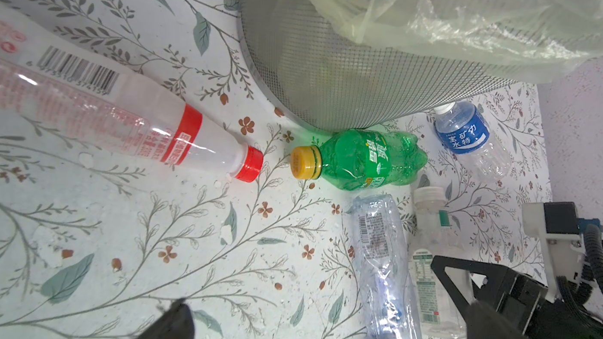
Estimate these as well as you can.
Operator: For someone behind the camera facing the same way, is the blue-labelled bottle at (463, 130) on their left-hand side?
Robot: No
Operator: Suppose this picture is shown in an ordinary, unmirrored preview. Does the red cap at (250, 170) appear on the left or right side of the green bottle at (362, 159)?
Robot: Left
Operator: If this photo were printed on thin paper and viewed through the back against a light, would the green bottle at (362, 159) appear to the left or right of the red cap at (250, 170)?
Robot: Left
Operator: A shout from the camera bounces off each object. Which of the red cap at (250, 170) or the blue-labelled bottle at (463, 130) sends its echo back slower?
Robot: The blue-labelled bottle
Operator: First claim: the blue-labelled bottle at (463, 130) is nearer the camera than the red cap at (250, 170). Second claim: the red cap at (250, 170) is nearer the camera than the blue-labelled bottle at (463, 130). Which is true, the second claim or the first claim?
Robot: The second claim
